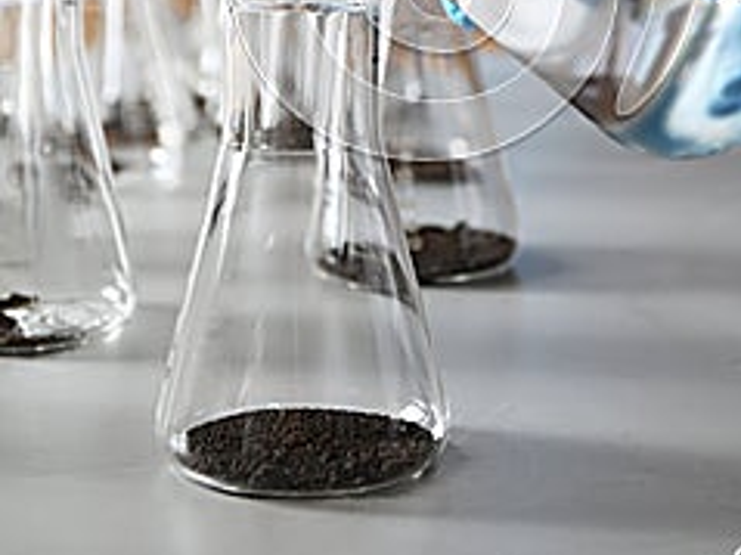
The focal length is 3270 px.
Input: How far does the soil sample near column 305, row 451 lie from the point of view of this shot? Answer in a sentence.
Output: In camera coordinates, the soil sample near column 305, row 451 has a depth of 68.6 cm.
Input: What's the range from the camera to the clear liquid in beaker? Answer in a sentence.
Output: Along the camera's viewing axis, the clear liquid in beaker is 87.3 cm out.
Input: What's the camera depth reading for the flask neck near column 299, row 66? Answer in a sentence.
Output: Measured from the camera, the flask neck near column 299, row 66 is 70.3 cm away.
